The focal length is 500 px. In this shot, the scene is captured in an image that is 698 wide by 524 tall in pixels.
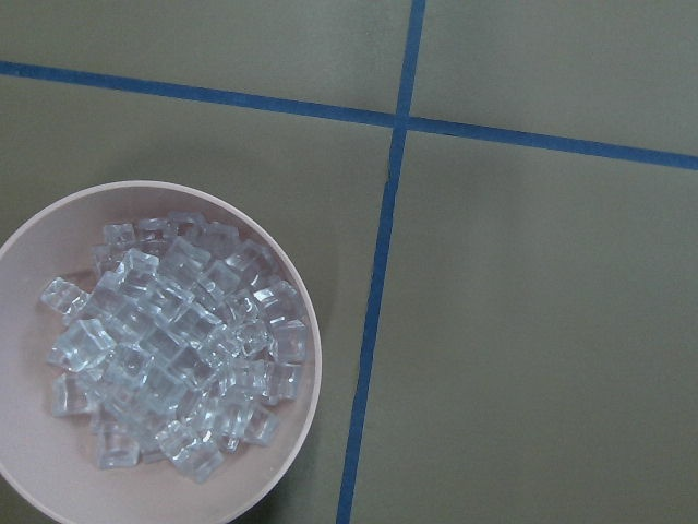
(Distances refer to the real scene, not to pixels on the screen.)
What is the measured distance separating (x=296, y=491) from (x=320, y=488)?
0.059 ft

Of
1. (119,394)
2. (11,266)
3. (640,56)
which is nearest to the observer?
(11,266)

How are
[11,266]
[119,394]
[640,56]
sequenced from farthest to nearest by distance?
[640,56] → [119,394] → [11,266]

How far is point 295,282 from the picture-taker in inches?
11.55

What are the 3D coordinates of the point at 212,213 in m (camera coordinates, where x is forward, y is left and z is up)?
(0.311, 0.085, 0.029)

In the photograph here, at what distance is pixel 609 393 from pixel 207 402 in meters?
0.29

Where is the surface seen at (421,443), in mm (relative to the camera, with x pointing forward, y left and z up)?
(374, -53, -136)

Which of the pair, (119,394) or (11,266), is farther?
(119,394)

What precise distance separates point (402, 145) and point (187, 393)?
0.23m

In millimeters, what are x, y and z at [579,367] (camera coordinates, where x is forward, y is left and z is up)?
(373, -170, -79)

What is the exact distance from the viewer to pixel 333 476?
0.38 meters

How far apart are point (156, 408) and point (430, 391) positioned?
0.19 m

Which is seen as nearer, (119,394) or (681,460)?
(119,394)

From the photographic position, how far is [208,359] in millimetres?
322

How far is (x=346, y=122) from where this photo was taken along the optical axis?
375mm

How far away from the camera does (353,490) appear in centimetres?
37.4

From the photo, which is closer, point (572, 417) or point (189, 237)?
point (189, 237)

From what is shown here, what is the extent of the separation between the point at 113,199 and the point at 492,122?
264mm

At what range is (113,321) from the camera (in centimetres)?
32.0

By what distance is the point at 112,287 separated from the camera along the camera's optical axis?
0.32 m

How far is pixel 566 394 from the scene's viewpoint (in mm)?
373

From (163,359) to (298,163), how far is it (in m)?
0.17

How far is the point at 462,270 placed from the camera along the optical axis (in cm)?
37.4
